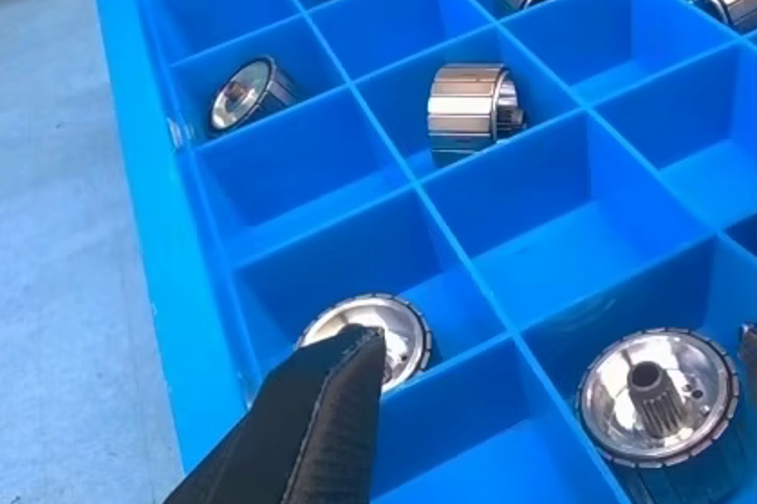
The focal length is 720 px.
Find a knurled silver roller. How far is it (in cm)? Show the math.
Location: (660, 414)
Endpoints: (622, 340), (725, 497)
Span in pixels = √((725 - 622)² + (497 - 340)²) = 188 px
True span ≈ 3.9 cm
Depth = focal length × true span / span in pixels = 720 × 3.9 / 188 = 14.9 cm
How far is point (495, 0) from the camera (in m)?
0.27
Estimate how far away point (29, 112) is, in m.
0.32
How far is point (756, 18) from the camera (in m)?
0.23
